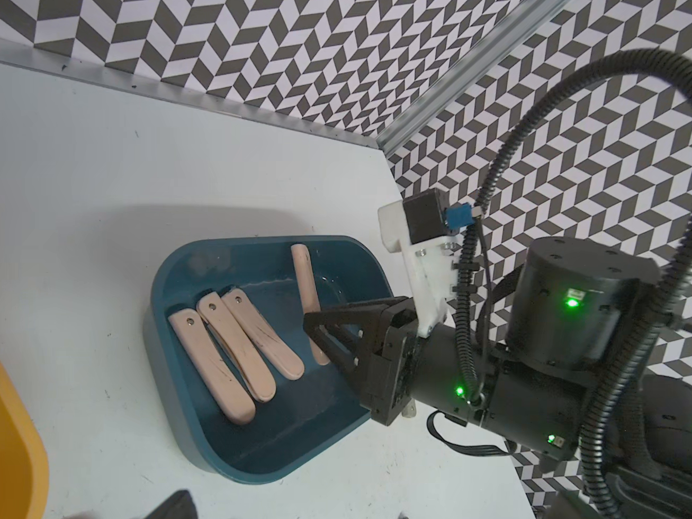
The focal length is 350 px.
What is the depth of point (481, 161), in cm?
61.2
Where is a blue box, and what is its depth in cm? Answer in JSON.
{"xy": [314, 411], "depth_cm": 35.0}
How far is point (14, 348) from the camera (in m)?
0.215
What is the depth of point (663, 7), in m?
0.441
